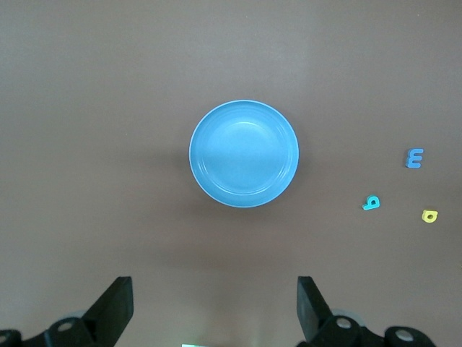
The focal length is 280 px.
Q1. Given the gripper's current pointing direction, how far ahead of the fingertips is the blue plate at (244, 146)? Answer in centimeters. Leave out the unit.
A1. 36.3

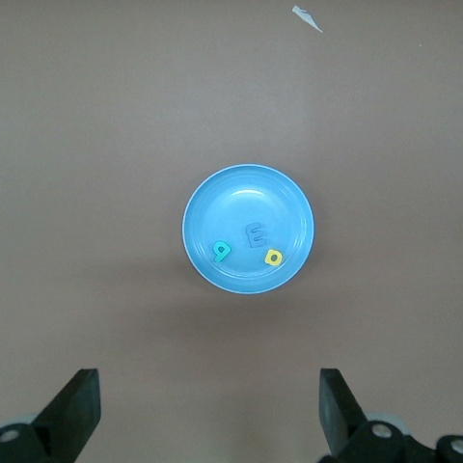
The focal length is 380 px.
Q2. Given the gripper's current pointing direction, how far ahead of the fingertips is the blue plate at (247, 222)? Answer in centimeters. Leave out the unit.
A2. 42.0

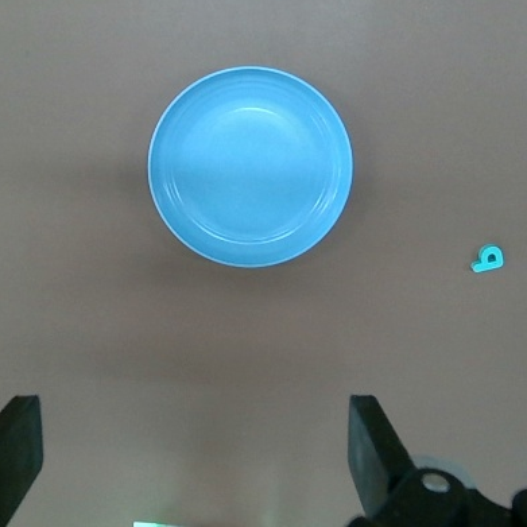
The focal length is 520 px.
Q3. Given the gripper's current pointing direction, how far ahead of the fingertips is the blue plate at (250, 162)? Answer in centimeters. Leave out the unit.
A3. 36.5

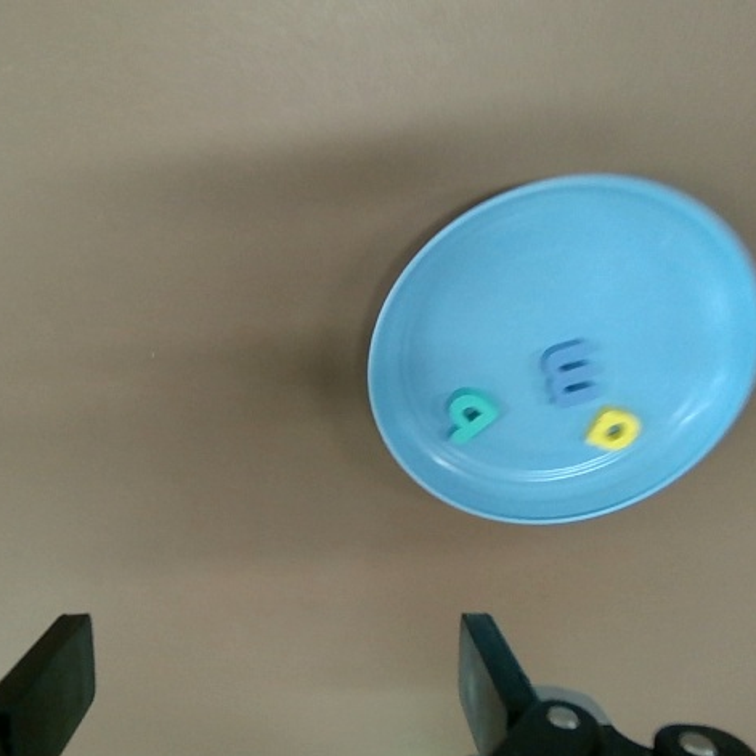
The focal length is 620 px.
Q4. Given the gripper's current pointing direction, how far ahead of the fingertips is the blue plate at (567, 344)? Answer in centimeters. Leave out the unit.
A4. 17.5

